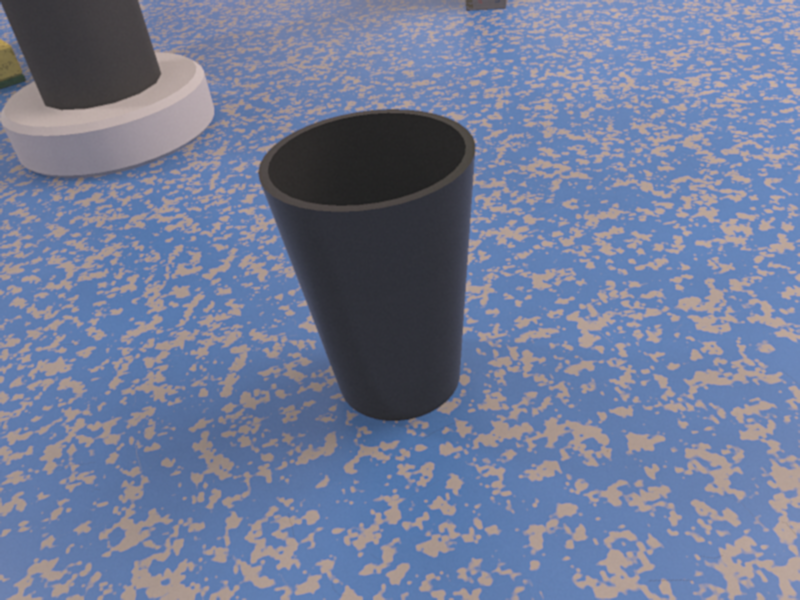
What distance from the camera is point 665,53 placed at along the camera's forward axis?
20.20 inches

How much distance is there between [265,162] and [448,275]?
0.068 m

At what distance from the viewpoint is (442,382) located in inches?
10.16

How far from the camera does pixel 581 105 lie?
0.460 metres

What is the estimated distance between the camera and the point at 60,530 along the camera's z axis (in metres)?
0.241

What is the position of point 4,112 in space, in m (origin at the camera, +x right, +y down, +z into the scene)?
(-0.255, -0.121, 0.463)

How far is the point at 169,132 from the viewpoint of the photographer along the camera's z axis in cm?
45.8

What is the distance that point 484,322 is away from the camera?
0.301 meters

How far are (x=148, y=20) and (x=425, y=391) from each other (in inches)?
24.86

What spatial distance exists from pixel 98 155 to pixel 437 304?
0.997ft

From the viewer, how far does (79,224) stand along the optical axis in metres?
0.407

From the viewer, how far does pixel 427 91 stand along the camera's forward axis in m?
0.505

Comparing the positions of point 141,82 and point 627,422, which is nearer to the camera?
point 627,422

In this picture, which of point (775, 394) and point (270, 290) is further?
point (270, 290)

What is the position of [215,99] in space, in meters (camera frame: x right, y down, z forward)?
(-0.138, -0.150, 0.538)

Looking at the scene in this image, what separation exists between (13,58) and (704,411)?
23.99 inches

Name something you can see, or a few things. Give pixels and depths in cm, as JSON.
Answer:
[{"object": "cup", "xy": [381, 252], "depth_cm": 20.7}]

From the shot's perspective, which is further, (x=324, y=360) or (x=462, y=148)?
(x=324, y=360)
